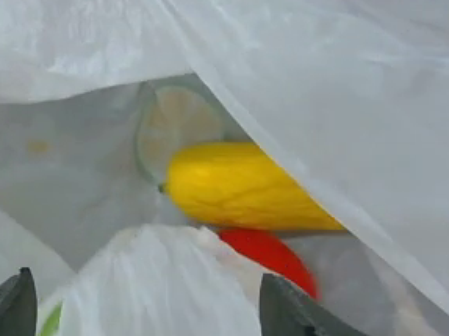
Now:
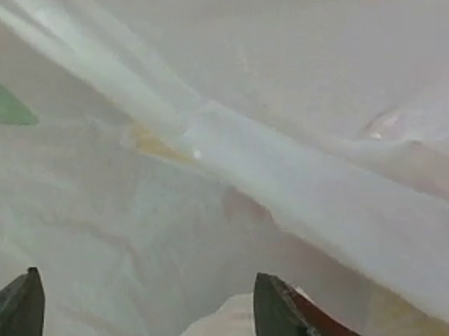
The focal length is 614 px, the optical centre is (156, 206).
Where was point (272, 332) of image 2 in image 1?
on the gripper
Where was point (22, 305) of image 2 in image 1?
on the gripper
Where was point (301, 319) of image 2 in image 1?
on the gripper
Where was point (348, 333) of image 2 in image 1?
on the gripper
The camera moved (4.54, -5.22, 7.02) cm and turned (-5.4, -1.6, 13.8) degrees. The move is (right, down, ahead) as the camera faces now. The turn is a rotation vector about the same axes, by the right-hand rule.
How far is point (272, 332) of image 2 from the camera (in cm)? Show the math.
In image 1: it moves with the camera, so can't triangulate
Depth ≈ 12.7 cm
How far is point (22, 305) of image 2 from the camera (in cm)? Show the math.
In image 1: it moves with the camera, so can't triangulate
Depth ≈ 12.6 cm
